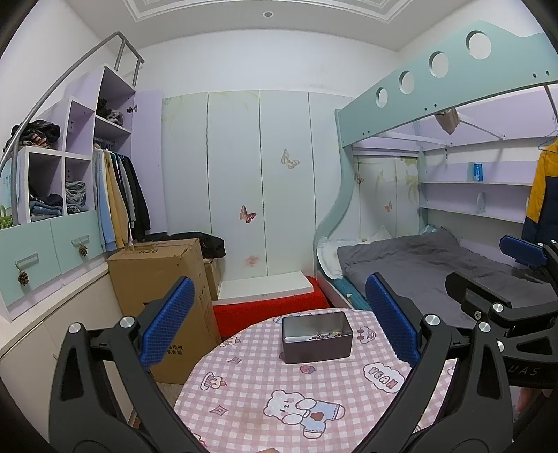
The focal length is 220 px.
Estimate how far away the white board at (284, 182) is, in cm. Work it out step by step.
Physical size ~ 38.1 cm
Edge pixels: (263, 183), (314, 181)
Size in the image = sqrt((314 - 263)**2 + (183 - 181)**2) = 51 px
Depth = focal length * physical size / size in the image = 220 * 38.1 / 51 = 164.4 cm
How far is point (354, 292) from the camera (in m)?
1.136
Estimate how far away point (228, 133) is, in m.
1.464
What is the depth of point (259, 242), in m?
1.590
